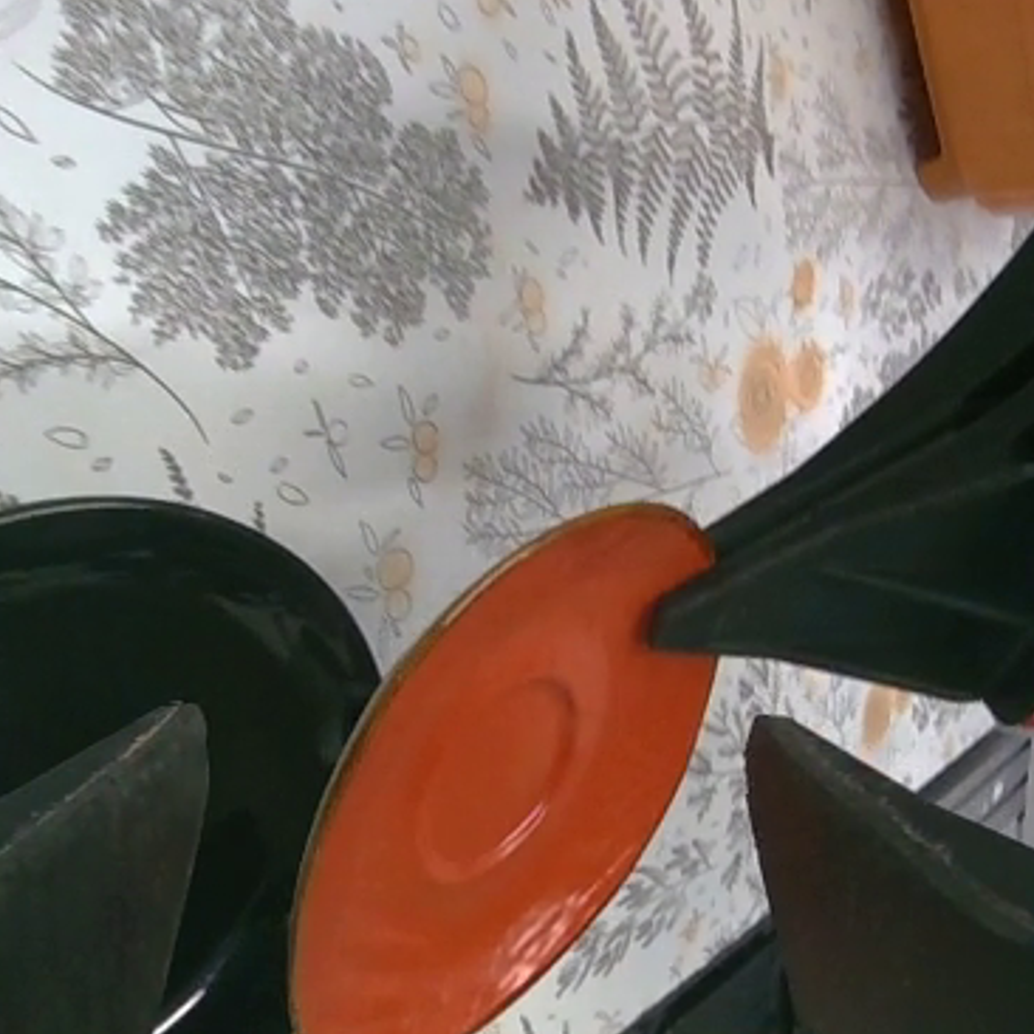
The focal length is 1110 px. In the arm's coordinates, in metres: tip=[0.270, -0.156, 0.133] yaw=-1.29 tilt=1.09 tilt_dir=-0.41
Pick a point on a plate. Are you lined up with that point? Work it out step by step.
Plate: pixel (509, 775)
Spot straight below the gripper: (351, 709)
Gap right in the image ≈ 0.048 m
Gap up in the image ≈ -0.022 m
Image right, in the arm's axes = (cos(yaw), sin(yaw)) = (cos(-1.29), sin(-1.29)) = (0.277, -0.961)
Image up, in the arm's axes = (-sin(yaw), cos(yaw)) = (0.961, 0.277)
Move = gap right × image right + gap up × image up = 0.048 × (0.277, -0.961) + (-0.022) × (0.961, 0.277) = (-0.008, -0.052) m
New position = tip + move = (0.270, -0.156) + (-0.008, -0.052) = (0.262, -0.208) m
Distance to move = √((-0.008)² + (-0.052)²) = 0.053 m
Lined up (within 0.02 m)? 0.053 ≥ 0.02, so no
